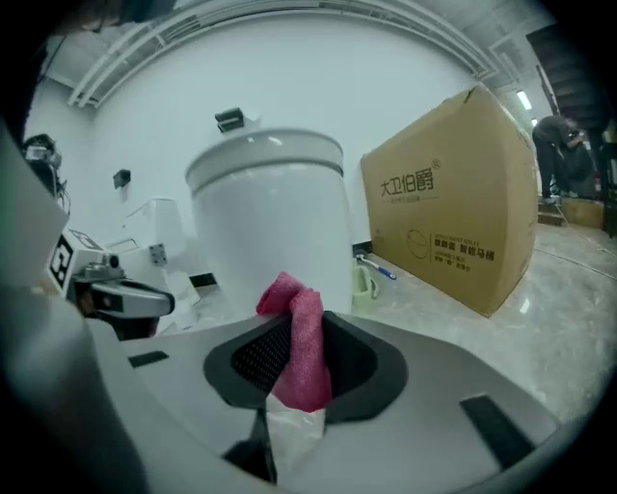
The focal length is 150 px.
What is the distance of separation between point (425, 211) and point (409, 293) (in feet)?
1.05

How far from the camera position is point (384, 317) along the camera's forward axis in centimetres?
42.0

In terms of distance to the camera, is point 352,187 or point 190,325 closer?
point 190,325

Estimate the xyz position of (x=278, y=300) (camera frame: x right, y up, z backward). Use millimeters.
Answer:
(-24, -44, -108)

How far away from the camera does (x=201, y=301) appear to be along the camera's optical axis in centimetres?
70.9

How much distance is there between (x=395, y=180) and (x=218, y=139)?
3.521 ft

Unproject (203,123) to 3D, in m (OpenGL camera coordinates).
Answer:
(-0.716, 0.831, -0.698)

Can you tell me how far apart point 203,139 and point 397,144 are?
1.14m

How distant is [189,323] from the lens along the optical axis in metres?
0.50

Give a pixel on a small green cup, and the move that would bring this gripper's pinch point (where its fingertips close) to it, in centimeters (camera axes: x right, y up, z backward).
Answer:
[363, 280], offset (22.4, -8.8, -44.1)

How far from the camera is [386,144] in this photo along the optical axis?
1.834 ft

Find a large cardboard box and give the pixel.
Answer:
(452,211)

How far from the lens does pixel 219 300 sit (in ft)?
2.30

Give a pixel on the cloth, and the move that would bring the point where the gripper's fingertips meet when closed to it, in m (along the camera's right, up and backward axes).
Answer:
[300, 338], offset (0.001, -0.013, 0.013)

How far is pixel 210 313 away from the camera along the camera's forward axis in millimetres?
596

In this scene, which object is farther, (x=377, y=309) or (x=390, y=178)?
(x=390, y=178)

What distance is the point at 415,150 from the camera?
0.40m

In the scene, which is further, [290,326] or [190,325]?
[190,325]

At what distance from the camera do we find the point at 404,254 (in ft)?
2.09

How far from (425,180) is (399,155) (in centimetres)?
17.1
